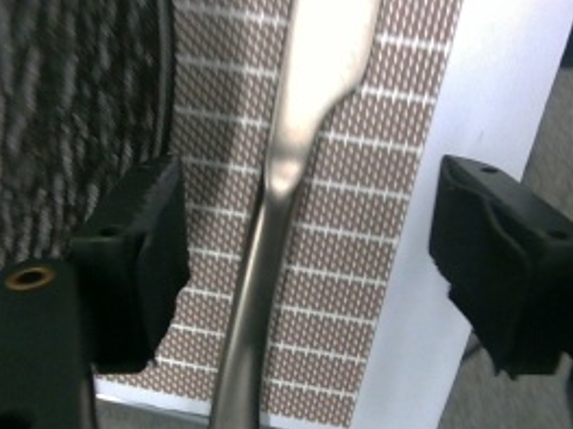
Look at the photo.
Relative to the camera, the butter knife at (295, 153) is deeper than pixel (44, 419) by 7.1 cm.
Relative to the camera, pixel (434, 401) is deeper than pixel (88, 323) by 7.4 cm.
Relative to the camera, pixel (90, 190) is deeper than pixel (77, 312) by 5.7 cm.
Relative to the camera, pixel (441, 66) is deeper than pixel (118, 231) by 3.7 cm.
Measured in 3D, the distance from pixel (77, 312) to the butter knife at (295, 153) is 7.0 cm.
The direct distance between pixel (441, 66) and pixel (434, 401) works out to 9.7 cm.
